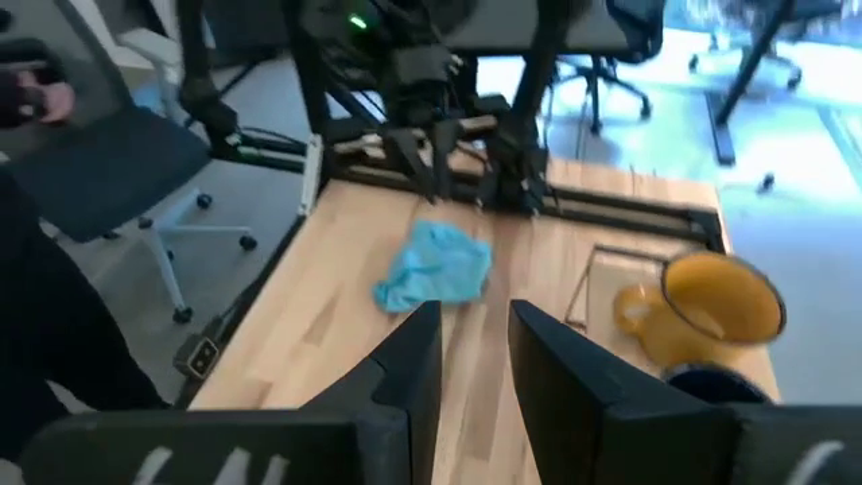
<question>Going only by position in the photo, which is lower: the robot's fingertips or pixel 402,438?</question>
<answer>In the photo, pixel 402,438 appears lower than the robot's fingertips.</answer>
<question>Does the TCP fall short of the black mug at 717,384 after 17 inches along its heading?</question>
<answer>no</answer>
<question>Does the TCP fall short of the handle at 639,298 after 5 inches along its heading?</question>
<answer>yes</answer>
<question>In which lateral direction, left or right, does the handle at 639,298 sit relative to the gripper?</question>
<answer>From what I can see, right.</answer>
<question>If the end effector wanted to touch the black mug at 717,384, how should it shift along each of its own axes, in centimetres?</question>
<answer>Move 23.0 centimetres to the right, 19.1 centimetres down and 21.3 centimetres forward.</answer>
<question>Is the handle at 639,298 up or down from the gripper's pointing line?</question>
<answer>In gripper coordinates, the vertical direction toward the handle at 639,298 is down.</answer>
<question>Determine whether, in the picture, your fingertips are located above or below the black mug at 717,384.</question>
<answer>The fingertips appear above the black mug at 717,384 in the picture.</answer>
